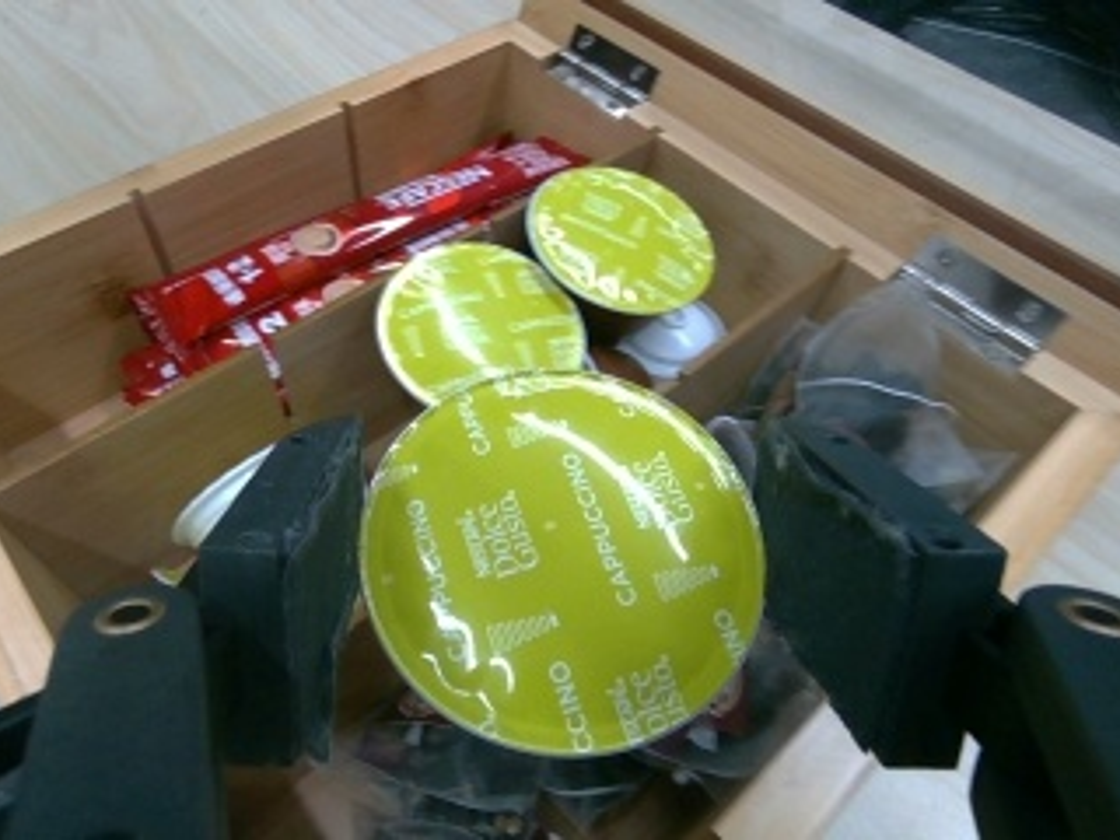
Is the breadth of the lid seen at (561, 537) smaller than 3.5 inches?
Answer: Yes
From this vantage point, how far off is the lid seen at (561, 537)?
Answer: Roughly 3.3 inches
